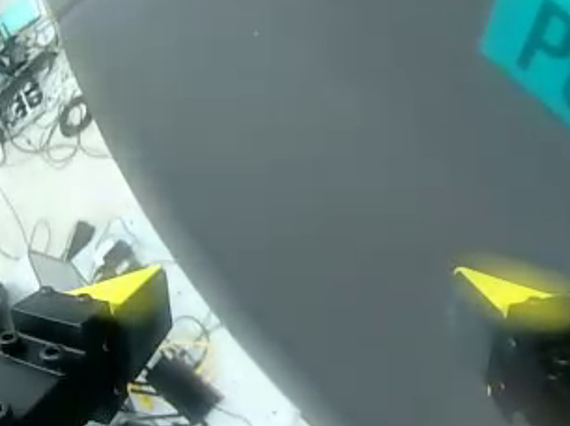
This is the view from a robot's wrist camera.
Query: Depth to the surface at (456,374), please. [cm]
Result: 31.6
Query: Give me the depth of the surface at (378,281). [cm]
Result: 35.4
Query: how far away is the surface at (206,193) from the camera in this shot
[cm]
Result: 41.4
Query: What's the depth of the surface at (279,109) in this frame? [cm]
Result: 42.2
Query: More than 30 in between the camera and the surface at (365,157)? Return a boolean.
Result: False
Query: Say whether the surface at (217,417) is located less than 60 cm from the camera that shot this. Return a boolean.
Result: False
